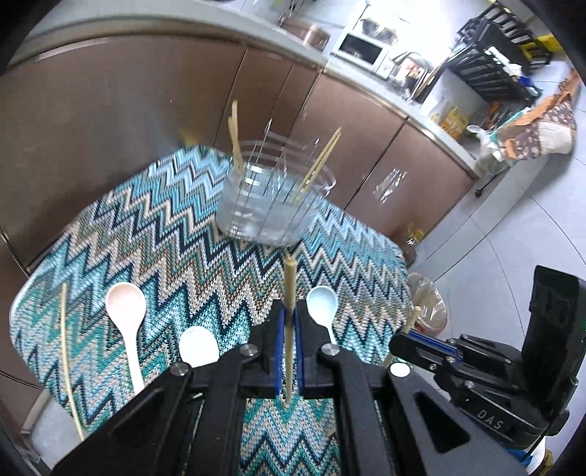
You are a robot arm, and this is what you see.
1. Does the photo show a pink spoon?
Yes
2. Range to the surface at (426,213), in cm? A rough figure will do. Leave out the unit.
100
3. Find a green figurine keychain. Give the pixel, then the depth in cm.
Not in the image
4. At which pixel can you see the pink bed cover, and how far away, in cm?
Not in frame
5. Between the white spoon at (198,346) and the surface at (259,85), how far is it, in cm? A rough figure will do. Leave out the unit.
67
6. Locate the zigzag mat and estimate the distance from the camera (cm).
(165,256), 27 cm
